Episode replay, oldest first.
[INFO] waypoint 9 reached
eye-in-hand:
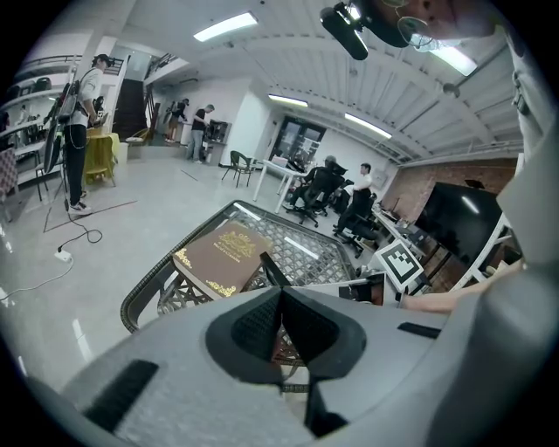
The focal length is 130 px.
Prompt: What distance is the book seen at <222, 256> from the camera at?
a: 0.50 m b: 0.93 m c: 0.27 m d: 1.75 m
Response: c

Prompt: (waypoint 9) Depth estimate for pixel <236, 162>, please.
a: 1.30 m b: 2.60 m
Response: b

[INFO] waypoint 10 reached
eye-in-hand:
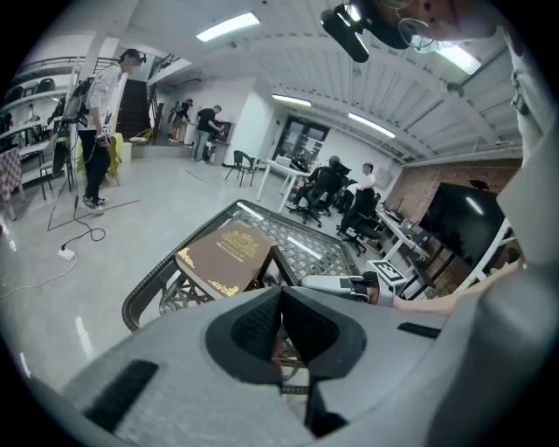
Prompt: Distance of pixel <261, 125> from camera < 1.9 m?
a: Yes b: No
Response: b

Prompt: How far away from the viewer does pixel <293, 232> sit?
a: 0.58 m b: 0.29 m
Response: a

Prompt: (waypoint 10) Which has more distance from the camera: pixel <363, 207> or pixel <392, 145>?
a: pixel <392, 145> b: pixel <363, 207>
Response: a

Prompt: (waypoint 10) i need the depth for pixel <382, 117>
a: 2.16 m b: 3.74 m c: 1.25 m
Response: a

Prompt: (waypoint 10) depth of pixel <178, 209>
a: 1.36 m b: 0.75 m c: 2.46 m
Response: a

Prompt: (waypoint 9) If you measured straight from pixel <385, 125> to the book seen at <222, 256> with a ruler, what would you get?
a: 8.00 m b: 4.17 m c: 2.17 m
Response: b

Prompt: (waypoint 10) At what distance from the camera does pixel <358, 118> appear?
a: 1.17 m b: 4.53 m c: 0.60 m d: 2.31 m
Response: d

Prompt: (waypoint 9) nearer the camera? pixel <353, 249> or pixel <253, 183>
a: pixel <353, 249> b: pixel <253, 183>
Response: a

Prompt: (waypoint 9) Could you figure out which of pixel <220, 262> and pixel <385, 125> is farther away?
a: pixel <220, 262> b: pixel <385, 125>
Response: b

